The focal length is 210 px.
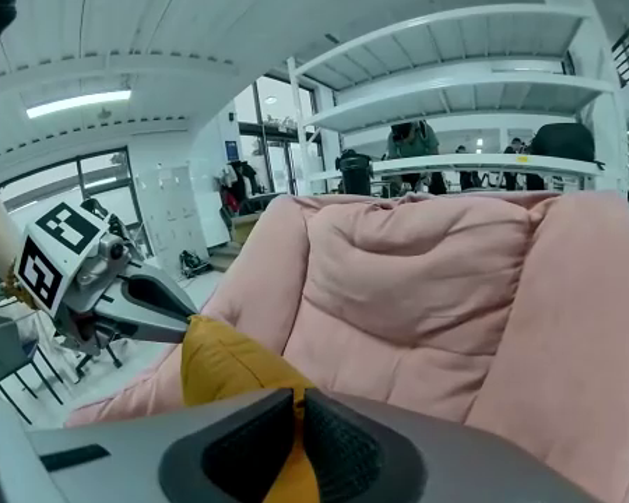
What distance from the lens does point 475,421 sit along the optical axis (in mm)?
158

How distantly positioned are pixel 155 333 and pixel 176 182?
13.634 ft

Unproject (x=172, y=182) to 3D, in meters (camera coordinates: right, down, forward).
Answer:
(-2.485, -1.309, 3.299)

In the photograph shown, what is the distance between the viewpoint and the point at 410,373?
0.259 metres

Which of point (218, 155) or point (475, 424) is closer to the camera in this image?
point (475, 424)

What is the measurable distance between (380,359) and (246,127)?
5891mm

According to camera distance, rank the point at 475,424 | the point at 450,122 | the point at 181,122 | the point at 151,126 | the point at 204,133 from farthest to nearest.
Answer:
the point at 450,122 → the point at 204,133 → the point at 181,122 → the point at 151,126 → the point at 475,424

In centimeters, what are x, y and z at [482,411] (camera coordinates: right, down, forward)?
(19.1, 16.7, 15.8)

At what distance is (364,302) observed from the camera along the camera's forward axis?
1.076 feet

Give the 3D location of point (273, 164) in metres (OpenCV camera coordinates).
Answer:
(-1.063, -2.335, 5.454)

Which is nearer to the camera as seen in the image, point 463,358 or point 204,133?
point 463,358

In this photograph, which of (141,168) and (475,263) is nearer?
(475,263)

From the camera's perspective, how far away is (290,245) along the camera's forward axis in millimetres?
445

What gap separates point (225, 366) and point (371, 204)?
331 millimetres

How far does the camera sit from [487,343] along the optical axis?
0.208m

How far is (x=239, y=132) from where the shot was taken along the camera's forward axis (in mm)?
4724

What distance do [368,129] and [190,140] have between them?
3.822 metres

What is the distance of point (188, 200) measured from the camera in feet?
11.586

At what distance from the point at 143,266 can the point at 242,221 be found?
3.537m

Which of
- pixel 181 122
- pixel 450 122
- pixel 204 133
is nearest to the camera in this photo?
pixel 181 122

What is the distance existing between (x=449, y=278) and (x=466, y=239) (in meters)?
0.054

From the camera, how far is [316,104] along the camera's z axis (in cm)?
628.7

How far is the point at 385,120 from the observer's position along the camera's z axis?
1.675m
